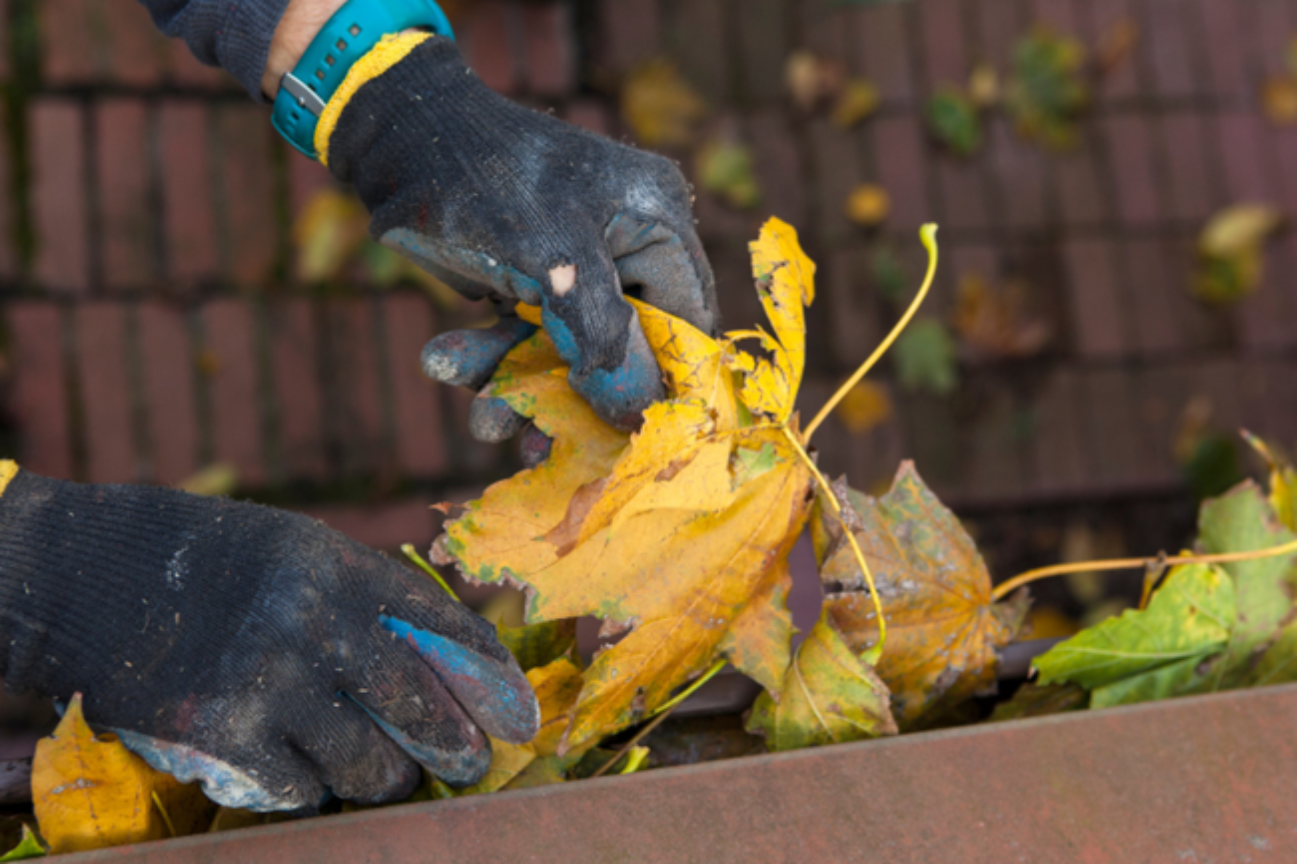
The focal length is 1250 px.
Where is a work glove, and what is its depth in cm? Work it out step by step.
Position in the image: (519, 222)
Edges: (352, 74), (663, 394)
Size in the image = sqrt((663 - 352)^2 + (394 - 74)^2) = 446 px
True size: about 17.5 cm
Depth = focal length * true size / size in the image = 1250 * 17.5 / 446 = 49.0 cm
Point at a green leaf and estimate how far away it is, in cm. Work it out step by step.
Position in the image: (1150, 641)
Edges: (1040, 683), (1234, 597)
Size in the image = sqrt((1234 - 1040)^2 + (683 - 597)^2) = 212 px
True size: about 8.0 cm
Depth = focal length * true size / size in the image = 1250 * 8.0 / 212 = 47.2 cm
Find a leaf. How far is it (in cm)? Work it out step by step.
Position in the image: (657, 507)
Edges: (557, 751), (777, 220)
Size in the image = sqrt((777 - 557)^2 + (751 - 220)^2) = 575 px
True size: about 20.0 cm
Depth = focal length * true size / size in the image = 1250 * 20.0 / 575 = 43.5 cm
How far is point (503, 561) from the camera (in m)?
0.420
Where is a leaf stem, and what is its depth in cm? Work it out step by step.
Position in the image: (855, 547)
Edges: (787, 428), (880, 655)
Size in the image = sqrt((880 - 787)^2 + (655 - 428)^2) = 245 px
True size: about 8.9 cm
Depth = focal length * true size / size in the image = 1250 * 8.9 / 245 = 45.4 cm
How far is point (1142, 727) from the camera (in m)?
0.453
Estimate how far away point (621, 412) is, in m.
0.459
